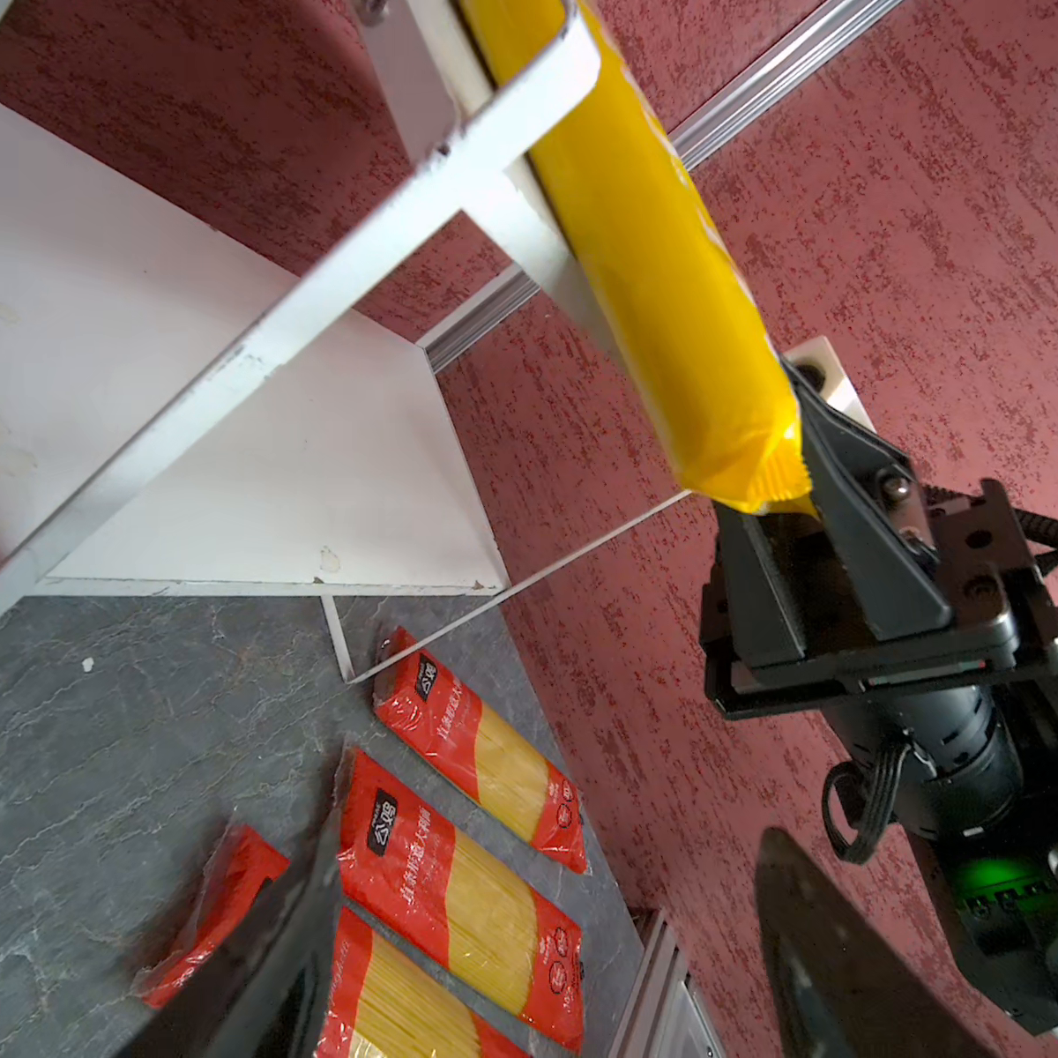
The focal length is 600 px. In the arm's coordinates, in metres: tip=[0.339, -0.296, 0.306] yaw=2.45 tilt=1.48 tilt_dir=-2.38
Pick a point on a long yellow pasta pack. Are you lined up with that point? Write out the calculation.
Long yellow pasta pack: at (634, 218)
Spot straight below the gripper: left of the image
Gap right in the image ≈ -0.047 m, ignoring height (the point only appears right of the landing spot because of the viewpoint)
Gap up in the image ≈ 0.088 m
Image right, in the arm's axes = (cos(yaw), sin(yaw)) = (cos(2.45), sin(2.45)) = (-0.770, 0.638)
Image up, in the arm's axes = (-sin(yaw), cos(yaw)) = (-0.638, -0.770)
Move = gap right · image right + gap up · image up = -0.047 · (-0.770, 0.638) + 0.088 · (-0.638, -0.770) = (-0.020, -0.098) m
Target = tip + move = (0.339, -0.296) + (-0.020, -0.098) = (0.319, -0.394) m
Length of the move = √((-0.020)² + (-0.098)²) = 0.100 m
Lined up (within 0.02 m)? 0.100 ≥ 0.02, so no
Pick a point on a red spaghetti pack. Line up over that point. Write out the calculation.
Red spaghetti pack: at (434, 711)
Spot straight below the gripper: left of the image
Gap right in the image ≈ 0.197 m
Gap up in the image ≈ 0.279 m
Image right, in the arm's axes = (cos(yaw), sin(yaw)) = (cos(2.45), sin(2.45)) = (-0.770, 0.638)
Image up, in the arm's axes = (-sin(yaw), cos(yaw)) = (-0.638, -0.770)
Move = gap right · image right + gap up · image up = 0.197 · (-0.770, 0.638) + 0.279 · (-0.638, -0.770) = (-0.330, -0.089) m
Target = tip + move = (0.339, -0.296) + (-0.330, -0.089) = (0.009, -0.385) m
Length of the move = √((-0.330)² + (-0.089)²) = 0.342 m
Lined up already (within 0.02 m)? 0.342 ≥ 0.02, so no
